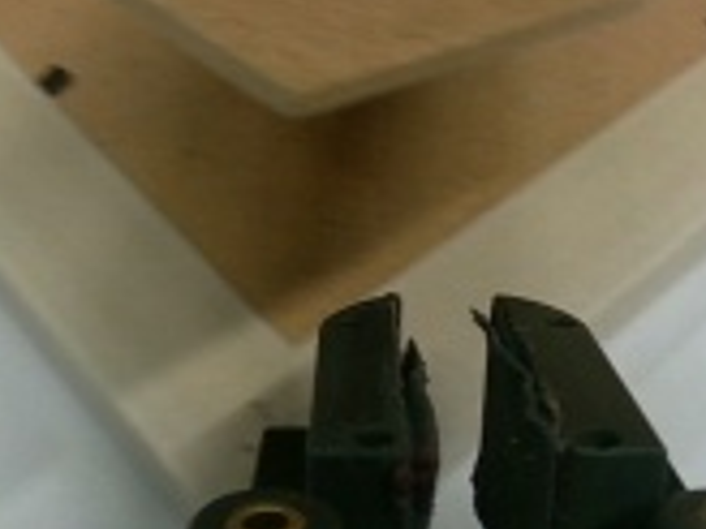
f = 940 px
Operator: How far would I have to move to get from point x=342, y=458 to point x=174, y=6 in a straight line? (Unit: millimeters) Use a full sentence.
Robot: The distance from point x=342, y=458 to point x=174, y=6 is 39mm.
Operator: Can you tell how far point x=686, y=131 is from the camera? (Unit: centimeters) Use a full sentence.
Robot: Relative to the camera, point x=686, y=131 sits at a depth of 15cm.
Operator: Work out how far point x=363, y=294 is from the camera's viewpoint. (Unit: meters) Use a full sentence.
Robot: In this image, the depth of point x=363, y=294 is roughly 0.13m.
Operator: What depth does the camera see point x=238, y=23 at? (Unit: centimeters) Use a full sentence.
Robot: From the viewpoint of this photo, point x=238, y=23 is 8cm away.
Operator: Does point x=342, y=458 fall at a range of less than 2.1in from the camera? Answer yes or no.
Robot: No
